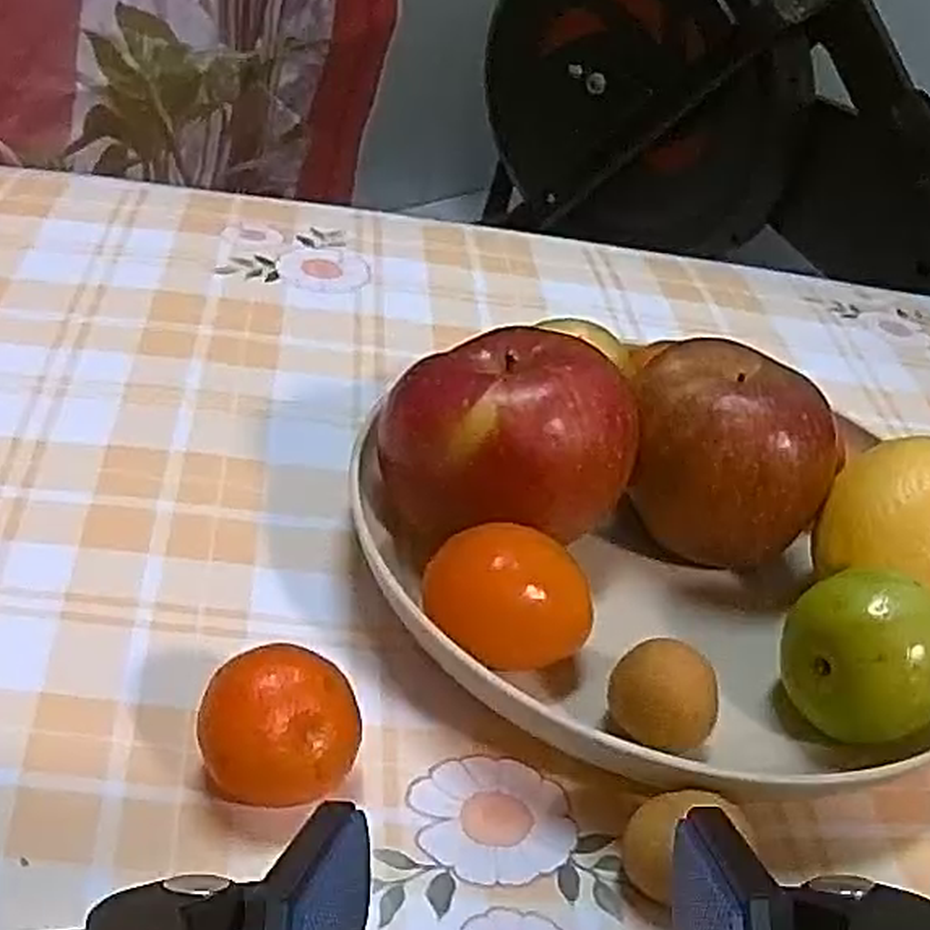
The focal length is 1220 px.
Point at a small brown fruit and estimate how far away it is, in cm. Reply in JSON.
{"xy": [661, 688], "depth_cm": 28.5}
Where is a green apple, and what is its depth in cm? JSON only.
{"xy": [867, 637], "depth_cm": 29.2}
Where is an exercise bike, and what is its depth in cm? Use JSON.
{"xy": [661, 109], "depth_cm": 140.3}
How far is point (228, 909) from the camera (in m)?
0.105
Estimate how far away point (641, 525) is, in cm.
36.9
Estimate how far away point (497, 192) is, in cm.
172.2
